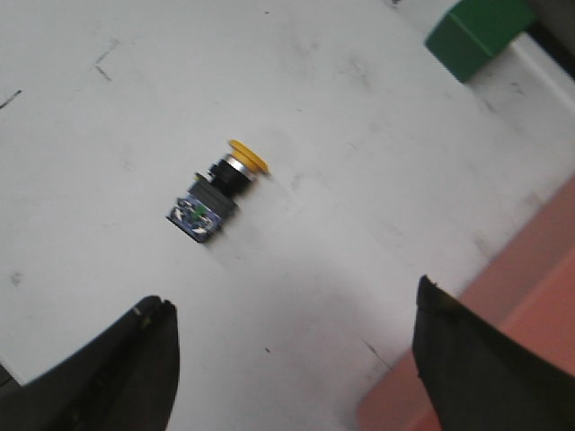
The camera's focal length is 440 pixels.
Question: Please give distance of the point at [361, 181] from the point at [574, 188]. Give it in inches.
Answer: approximately 6.1 in

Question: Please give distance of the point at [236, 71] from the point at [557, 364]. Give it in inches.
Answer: approximately 13.5 in

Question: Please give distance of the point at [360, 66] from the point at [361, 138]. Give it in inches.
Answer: approximately 2.4 in

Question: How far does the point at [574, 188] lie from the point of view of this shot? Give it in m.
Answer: approximately 0.330 m

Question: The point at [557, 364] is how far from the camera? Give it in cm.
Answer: approximately 34.7 cm

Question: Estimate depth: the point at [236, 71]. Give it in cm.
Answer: approximately 36.1 cm

